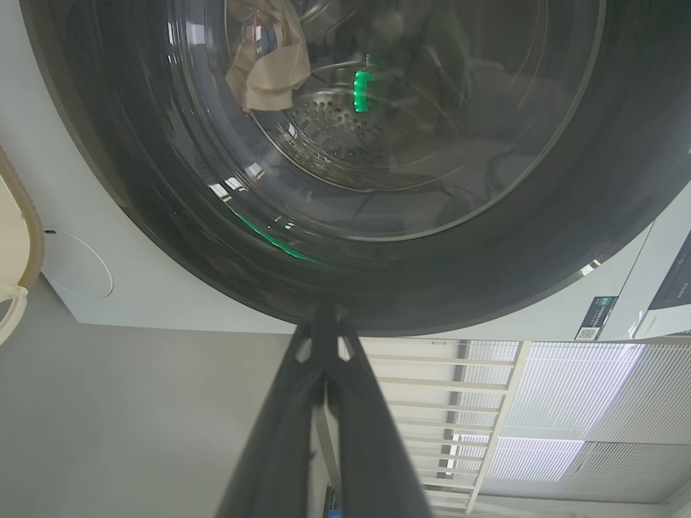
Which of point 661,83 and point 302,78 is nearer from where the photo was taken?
point 661,83

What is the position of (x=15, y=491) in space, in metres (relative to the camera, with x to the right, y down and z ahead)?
(-0.395, 0.280, 0.390)

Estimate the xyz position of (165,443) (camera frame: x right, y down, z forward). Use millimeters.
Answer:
(-347, 357, 667)

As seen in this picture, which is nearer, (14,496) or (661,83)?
(661,83)

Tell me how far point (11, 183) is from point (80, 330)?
27.7 centimetres

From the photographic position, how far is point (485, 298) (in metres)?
0.313

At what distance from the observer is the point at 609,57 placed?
0.738ft

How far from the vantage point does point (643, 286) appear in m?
0.339

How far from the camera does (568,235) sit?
0.274 meters

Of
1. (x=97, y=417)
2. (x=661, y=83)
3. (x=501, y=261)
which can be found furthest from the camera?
(x=97, y=417)

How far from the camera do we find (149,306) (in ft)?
1.441

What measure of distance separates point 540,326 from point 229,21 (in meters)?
0.426

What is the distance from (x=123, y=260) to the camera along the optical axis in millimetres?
395

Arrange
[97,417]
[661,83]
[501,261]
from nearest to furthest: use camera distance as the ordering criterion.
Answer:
[661,83] → [501,261] → [97,417]

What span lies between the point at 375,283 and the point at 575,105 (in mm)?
206

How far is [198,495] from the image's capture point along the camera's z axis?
76.2cm

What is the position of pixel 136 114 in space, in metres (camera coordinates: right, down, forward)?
(-0.155, -0.108, 0.250)

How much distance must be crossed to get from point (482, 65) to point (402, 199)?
4.90 inches

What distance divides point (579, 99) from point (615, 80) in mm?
24

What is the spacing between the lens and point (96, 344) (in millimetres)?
523

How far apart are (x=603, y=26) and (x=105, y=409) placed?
73.6cm

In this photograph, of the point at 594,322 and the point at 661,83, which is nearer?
the point at 661,83

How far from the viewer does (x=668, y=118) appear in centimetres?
22.5
